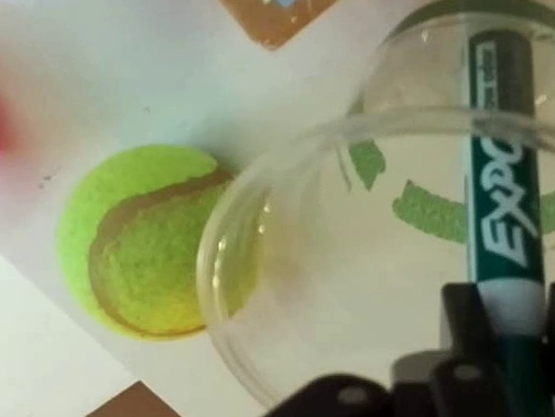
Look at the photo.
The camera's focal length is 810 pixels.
Q1. Distance from camera to point (39, 161): does it exceed 5.6 inches? Write 1 for yes and 0 for no.
A1. 1

Q2. Which would the camera see as farther away: point (145, 409) or point (119, 96)?
A2. point (145, 409)

Q3. I want to know how far point (548, 311) is from the camera. A rough figure will do.
A3. ~6 inches

Q4. Give the depth of point (96, 300) relative to the camera. A rough figure will do.
A4. ~10 inches

Q5. Looking at this photo, what's the depth of point (360, 284)? A rough figure will do.
A5. ~11 inches

Q6. Report the depth value at point (426, 378). A rough figure will do.
A6. ~5 inches

